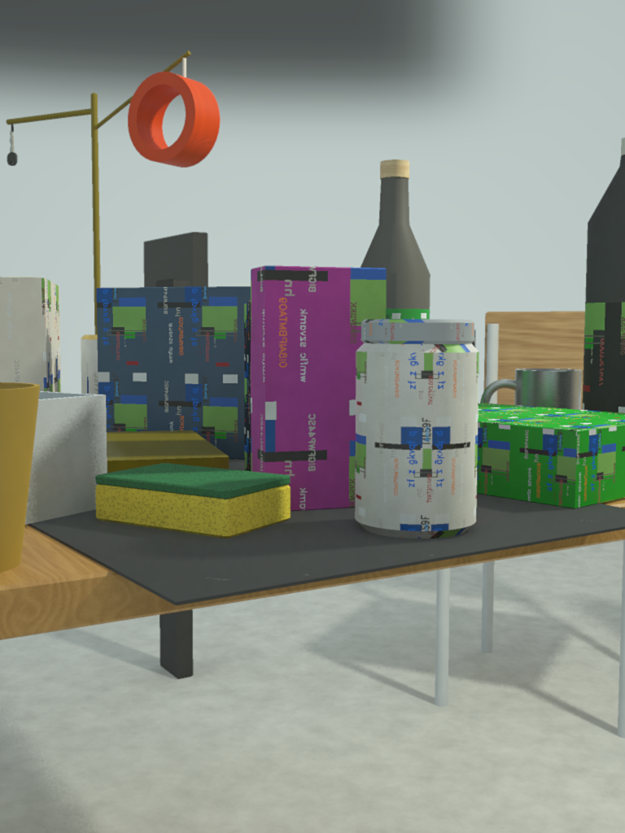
Query: Tell me how far it is between the jar @ column 417, row 427 and the sponge @ column 194, row 499. In m, please. Just the number.
Result: 0.145
Query: what is distance of the box @ column 309, row 376 to the camera
In m, please. Just the number.
Result: 0.680
Query: Is it the case that pixel column 128, row 411 lies farther from the camera than the sponge @ column 194, row 499? Write 1 for yes and 0 for no.
Result: 1
Query: What is the depth value of pixel column 303, row 454? In m, please. Just the number.
Result: 0.683
Query: Please report the distance between the lens and the jar @ column 417, row 427. In m, please. Just the number.
Result: 0.585
Query: Between pixel column 57, row 420 and the box @ column 309, row 376, how far is it? In m, please. Just the number.
Result: 0.174
